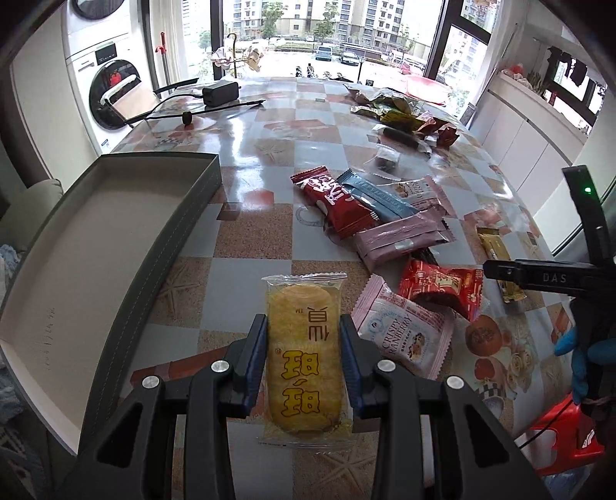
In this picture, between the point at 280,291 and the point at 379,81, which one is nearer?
the point at 280,291

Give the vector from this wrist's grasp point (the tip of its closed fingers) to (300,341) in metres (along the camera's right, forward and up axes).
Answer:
(-0.001, -0.022, -0.003)

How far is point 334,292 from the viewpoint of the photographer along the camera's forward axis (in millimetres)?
127

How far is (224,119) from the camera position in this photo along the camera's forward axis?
32.5 centimetres

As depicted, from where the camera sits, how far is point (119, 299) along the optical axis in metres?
0.15

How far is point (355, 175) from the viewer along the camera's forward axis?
0.24 meters

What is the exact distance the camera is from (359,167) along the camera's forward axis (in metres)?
0.27

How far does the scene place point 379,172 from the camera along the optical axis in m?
0.27

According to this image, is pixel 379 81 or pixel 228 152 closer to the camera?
pixel 228 152

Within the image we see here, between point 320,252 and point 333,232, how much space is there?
0.03 m

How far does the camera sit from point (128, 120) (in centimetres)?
63.1

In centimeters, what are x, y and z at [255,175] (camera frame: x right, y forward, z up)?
(-5.2, 24.3, 9.5)

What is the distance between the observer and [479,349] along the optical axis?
15.5 centimetres

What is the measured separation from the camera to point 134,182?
22.9cm

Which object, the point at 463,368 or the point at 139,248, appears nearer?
the point at 463,368

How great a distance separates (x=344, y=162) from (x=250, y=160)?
0.378 ft

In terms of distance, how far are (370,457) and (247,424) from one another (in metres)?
0.08

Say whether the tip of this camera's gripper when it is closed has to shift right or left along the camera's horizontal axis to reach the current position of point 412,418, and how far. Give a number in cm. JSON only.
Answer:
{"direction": "right", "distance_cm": 3.2}

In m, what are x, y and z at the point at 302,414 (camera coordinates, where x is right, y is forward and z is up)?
(0.000, 0.090, -0.068)

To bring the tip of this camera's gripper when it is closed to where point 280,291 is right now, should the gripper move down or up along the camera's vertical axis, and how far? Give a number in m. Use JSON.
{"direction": "up", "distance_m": 0.020}

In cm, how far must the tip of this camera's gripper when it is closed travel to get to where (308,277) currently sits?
2.7

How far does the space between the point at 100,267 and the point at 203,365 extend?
0.14m

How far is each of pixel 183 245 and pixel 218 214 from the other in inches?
1.77

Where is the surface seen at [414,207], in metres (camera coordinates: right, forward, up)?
(0.108, 0.206, 0.054)

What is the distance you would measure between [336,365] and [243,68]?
1.83m

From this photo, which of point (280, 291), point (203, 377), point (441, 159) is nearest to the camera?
point (203, 377)

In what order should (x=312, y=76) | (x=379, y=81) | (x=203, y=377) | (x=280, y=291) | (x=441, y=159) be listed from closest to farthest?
(x=203, y=377), (x=280, y=291), (x=441, y=159), (x=312, y=76), (x=379, y=81)
